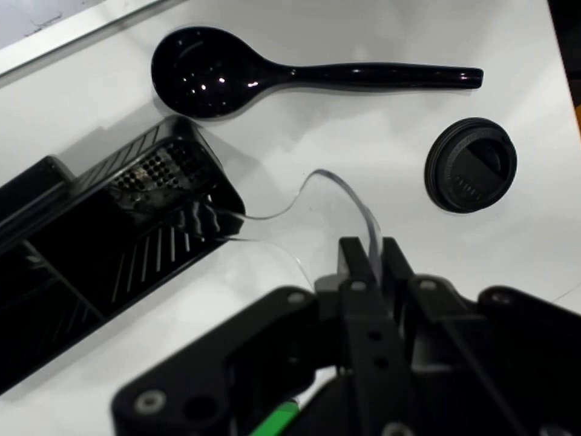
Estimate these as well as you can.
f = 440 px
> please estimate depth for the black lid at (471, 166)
36.0 centimetres.
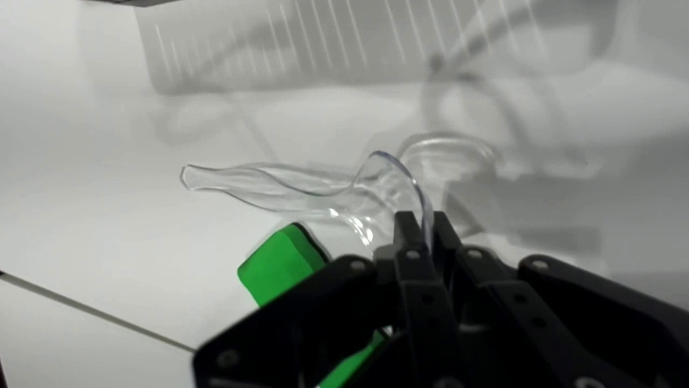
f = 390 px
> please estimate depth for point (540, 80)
17.4 centimetres.
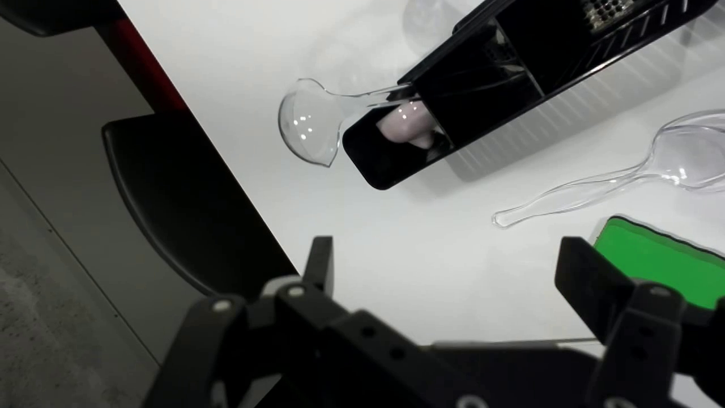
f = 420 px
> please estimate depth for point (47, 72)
166.6 centimetres.
